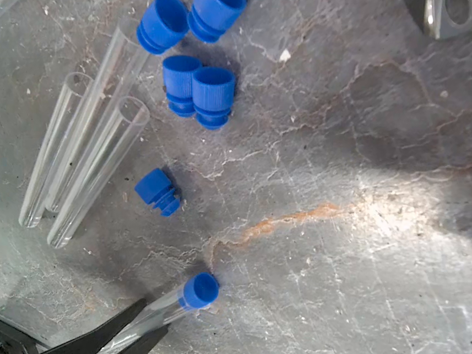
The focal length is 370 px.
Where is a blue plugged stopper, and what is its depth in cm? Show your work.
Position in the image: (162, 28)
Opposite edges: (145, 48), (181, 1)
Size in pixels = √((181 - 145)² + (48 - 1)²) = 59 px
Actual size ≈ 2.2 cm
Depth = focal length · actual size / size in pixels = 370 · 2.2 / 59 = 13.8 cm
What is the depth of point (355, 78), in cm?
12.1
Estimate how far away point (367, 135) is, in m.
0.13
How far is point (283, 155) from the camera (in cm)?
14.7
